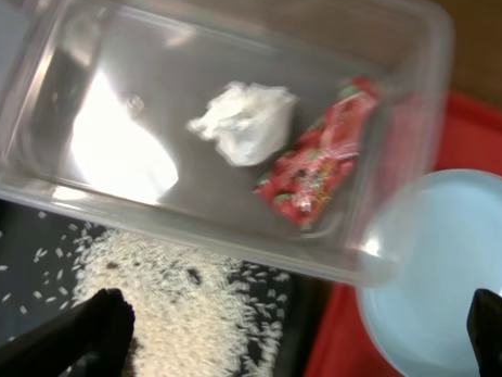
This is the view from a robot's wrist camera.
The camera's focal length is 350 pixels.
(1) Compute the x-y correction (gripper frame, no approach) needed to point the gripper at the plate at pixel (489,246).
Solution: Right 6.7 inches; down 4.7 inches
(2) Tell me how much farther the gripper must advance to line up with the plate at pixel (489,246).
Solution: 7.4 inches
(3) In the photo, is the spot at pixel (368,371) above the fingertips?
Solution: No
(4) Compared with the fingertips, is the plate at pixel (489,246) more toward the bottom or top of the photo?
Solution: Top
